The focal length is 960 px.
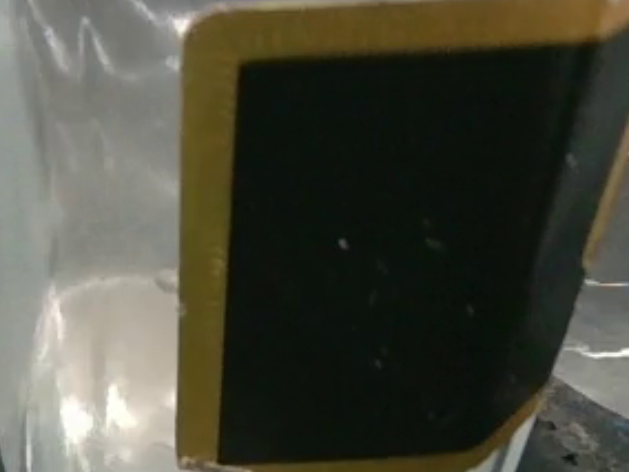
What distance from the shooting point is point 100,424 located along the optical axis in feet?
0.27

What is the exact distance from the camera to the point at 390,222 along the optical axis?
2.66 inches

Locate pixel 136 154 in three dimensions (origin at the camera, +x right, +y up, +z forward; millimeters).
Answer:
(-13, 6, 66)

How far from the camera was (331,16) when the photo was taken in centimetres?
5.7

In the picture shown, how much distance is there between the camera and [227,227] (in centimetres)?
7.0

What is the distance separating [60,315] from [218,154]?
0.072ft

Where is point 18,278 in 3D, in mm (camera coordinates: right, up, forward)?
(-24, -3, 75)

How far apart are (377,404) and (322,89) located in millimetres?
29

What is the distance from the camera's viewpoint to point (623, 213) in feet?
0.93

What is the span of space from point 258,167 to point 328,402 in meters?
0.02

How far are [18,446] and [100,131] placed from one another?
0.04m

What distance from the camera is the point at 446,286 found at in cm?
7.1

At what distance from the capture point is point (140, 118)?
6.4 cm

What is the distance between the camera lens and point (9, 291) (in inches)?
3.00

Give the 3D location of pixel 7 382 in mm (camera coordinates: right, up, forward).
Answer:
(-27, -13, 82)

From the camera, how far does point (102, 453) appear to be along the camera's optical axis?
8.3 centimetres

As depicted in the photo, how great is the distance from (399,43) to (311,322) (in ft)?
0.08
